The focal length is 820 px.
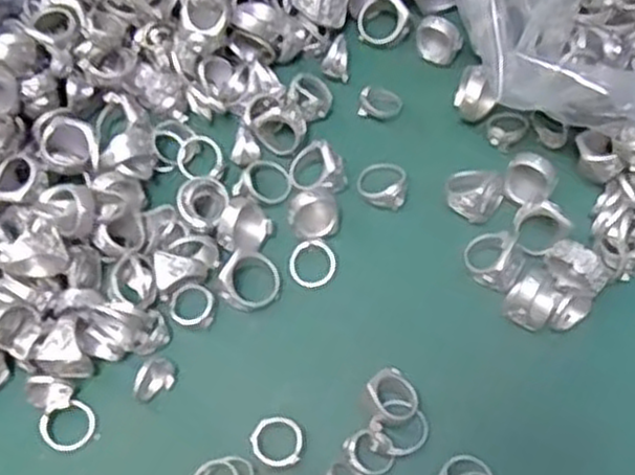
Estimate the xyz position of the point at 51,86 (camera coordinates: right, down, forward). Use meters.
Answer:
(-0.129, -0.074, 0.411)

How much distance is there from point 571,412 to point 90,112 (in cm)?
28.2

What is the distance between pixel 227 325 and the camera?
38.0 centimetres

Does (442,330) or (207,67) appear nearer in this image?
(442,330)

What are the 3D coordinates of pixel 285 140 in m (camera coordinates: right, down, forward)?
(-0.016, -0.049, 0.421)

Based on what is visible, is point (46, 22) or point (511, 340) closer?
point (511, 340)

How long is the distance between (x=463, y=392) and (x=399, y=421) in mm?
33

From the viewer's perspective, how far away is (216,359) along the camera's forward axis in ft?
1.228

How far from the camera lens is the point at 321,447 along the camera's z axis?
13.87 inches

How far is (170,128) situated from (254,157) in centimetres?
4.6

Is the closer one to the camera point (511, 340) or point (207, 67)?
point (511, 340)

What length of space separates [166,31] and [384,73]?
0.114 metres

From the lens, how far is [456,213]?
0.391 meters

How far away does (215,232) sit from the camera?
0.384 meters

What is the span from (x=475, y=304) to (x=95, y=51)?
23.3 cm

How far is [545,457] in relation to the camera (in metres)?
0.341

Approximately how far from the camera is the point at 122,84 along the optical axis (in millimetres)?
424

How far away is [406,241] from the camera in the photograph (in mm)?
390

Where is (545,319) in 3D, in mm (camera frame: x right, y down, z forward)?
(103, 37, 362)

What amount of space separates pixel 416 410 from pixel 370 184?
4.56 inches

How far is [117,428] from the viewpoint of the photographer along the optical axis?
36.4 cm
